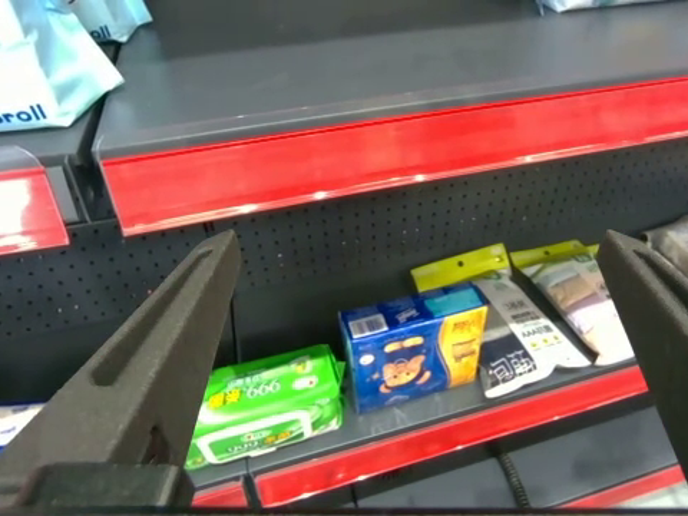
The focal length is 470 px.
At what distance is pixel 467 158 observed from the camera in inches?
11.07

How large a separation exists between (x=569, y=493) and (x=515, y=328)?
1.558ft

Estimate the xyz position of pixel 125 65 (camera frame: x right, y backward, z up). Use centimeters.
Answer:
(-15.2, -34.9, 13.6)

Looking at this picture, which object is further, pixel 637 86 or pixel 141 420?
pixel 637 86

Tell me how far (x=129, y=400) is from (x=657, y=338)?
0.347 feet

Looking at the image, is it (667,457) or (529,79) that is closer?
(529,79)

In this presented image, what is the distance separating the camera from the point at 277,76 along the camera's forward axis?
0.315 meters

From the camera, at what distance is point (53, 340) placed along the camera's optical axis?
655 mm

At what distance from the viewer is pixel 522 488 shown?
861 millimetres

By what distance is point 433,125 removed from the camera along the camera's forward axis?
271 mm

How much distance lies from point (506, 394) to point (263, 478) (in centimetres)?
30.5

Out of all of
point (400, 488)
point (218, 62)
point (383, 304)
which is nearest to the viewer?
point (218, 62)

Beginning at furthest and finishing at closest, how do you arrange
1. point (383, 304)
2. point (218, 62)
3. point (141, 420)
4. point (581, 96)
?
point (383, 304), point (218, 62), point (581, 96), point (141, 420)

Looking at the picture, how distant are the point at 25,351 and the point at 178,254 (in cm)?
24.6

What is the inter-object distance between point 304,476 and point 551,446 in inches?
23.36

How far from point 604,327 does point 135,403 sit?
0.669m

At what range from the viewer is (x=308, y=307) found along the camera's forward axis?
2.368 feet

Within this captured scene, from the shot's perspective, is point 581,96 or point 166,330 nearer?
point 166,330

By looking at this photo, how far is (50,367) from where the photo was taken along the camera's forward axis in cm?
67.6

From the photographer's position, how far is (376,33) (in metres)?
0.376

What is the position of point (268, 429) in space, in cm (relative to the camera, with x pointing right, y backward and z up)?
(-7.8, -50.5, -18.0)

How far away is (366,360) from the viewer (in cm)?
50.8

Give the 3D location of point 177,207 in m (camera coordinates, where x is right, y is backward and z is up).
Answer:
(-0.089, -0.263, 0.027)
